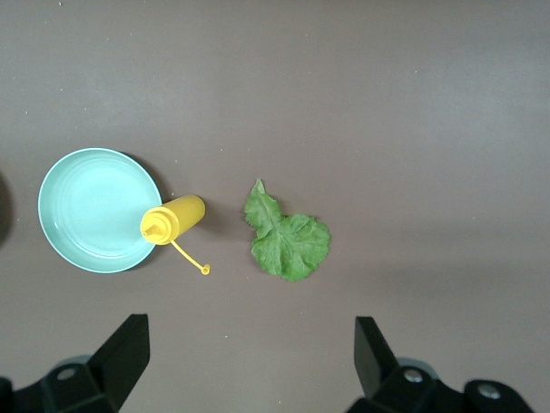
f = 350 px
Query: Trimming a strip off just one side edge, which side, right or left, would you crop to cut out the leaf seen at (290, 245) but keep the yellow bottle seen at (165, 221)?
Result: right
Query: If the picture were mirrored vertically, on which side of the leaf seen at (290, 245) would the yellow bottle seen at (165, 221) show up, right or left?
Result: left
